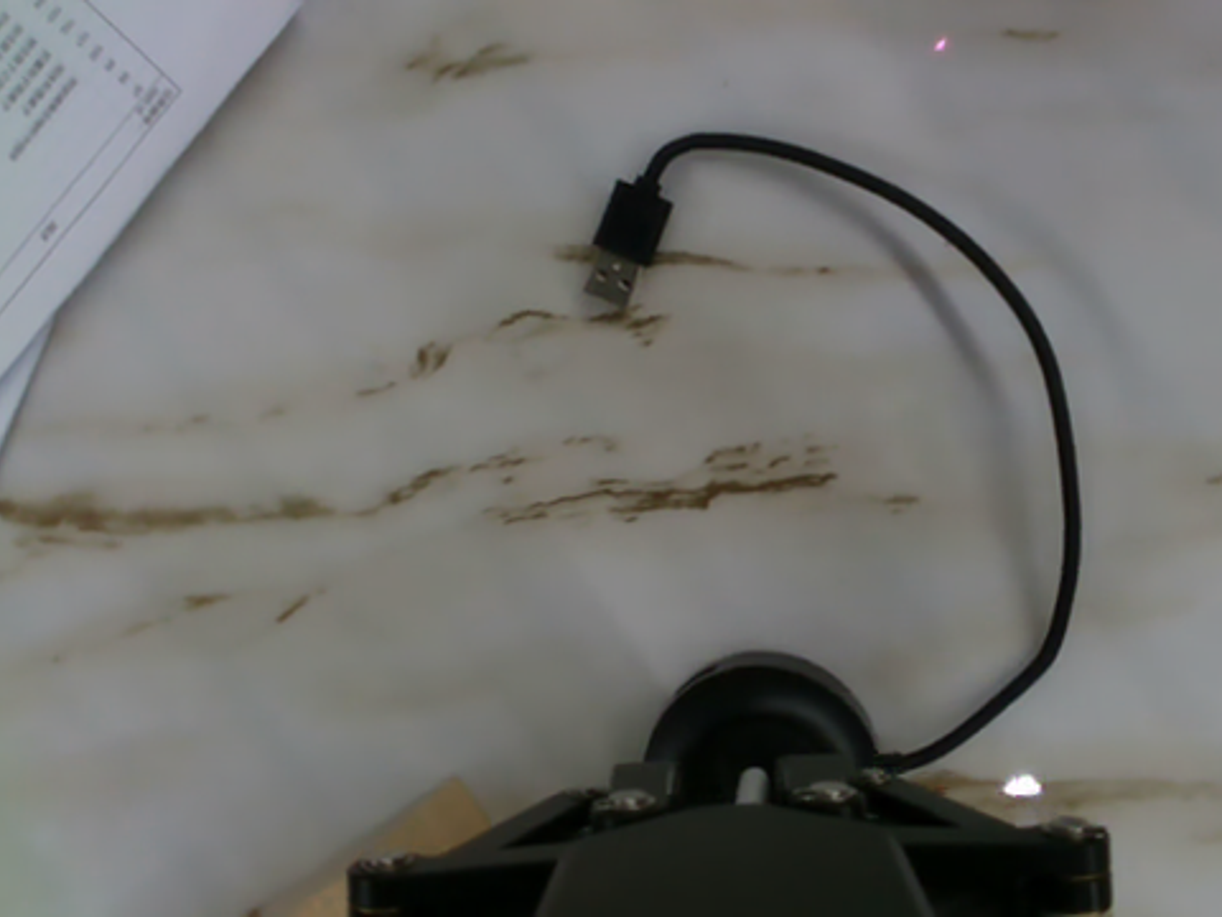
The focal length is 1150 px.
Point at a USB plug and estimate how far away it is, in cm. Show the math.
Location: (637, 207)
Endpoints: (604, 300), (650, 181)
Apparent size = sqrt((650 - 604)**2 + (300 - 181)**2) = 128 px
Real size ~ 3.2 cm
Distance = focal length * real size / apparent size = 1150 * 3.2 / 128 = 28.8 cm
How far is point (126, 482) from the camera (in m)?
0.310
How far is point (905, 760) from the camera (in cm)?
29.2
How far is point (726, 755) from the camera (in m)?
0.265
